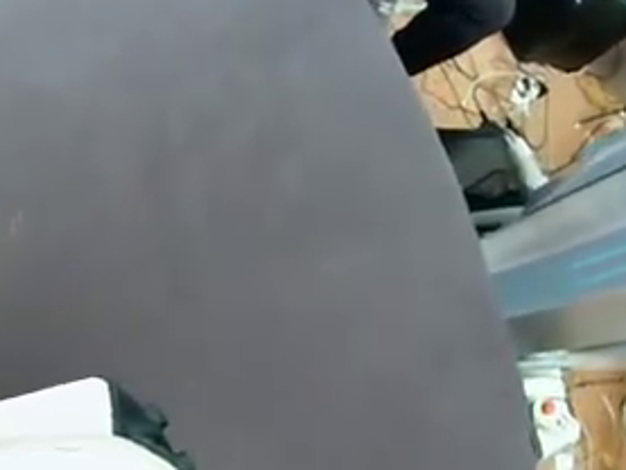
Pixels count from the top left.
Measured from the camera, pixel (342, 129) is 38.9 cm away.
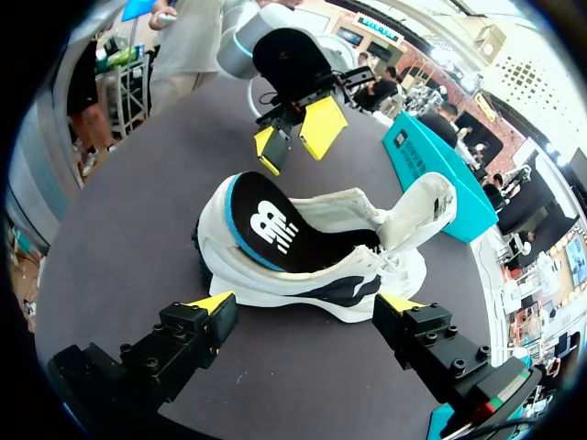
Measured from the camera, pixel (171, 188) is 22.3 cm away.
